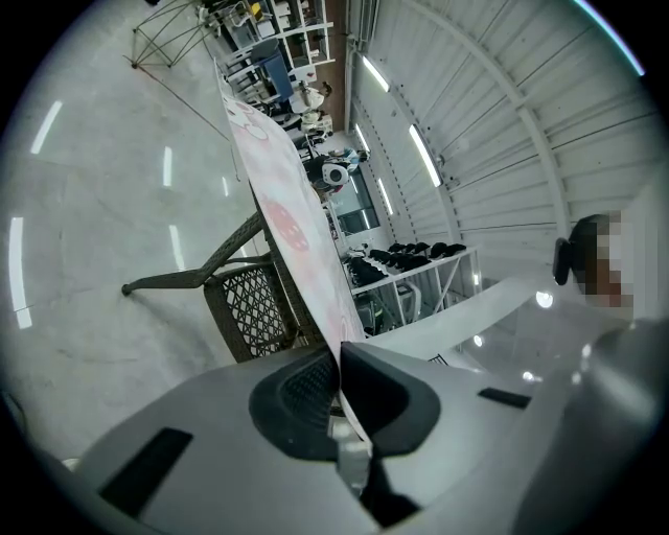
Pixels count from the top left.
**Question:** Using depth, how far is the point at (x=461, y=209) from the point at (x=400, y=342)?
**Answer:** about 2590mm

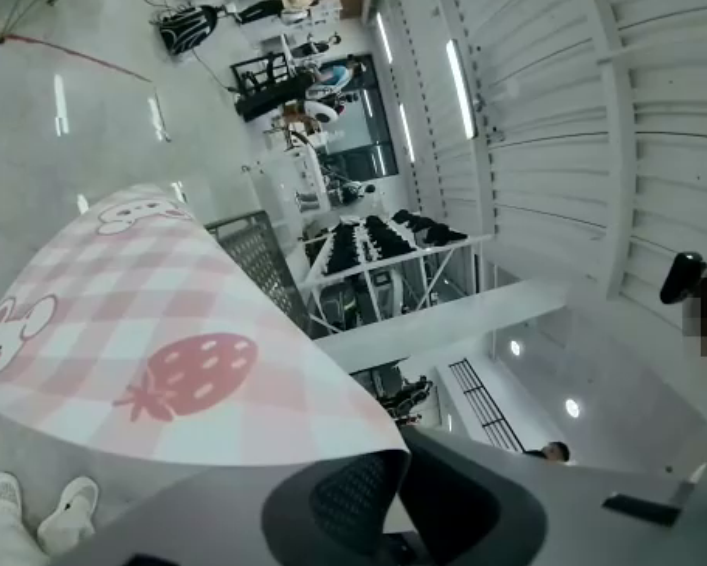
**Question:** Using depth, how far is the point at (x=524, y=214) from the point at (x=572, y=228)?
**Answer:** about 653mm

